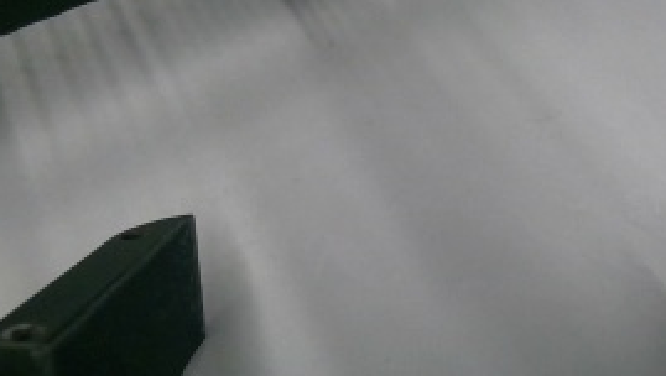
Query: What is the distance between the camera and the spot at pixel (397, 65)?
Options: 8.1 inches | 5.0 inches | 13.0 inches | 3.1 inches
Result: 5.0 inches
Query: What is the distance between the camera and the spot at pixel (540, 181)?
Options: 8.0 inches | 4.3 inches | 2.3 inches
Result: 4.3 inches
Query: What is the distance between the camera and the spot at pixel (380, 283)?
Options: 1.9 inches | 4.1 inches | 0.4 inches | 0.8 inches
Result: 4.1 inches
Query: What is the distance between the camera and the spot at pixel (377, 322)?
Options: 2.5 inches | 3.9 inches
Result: 3.9 inches
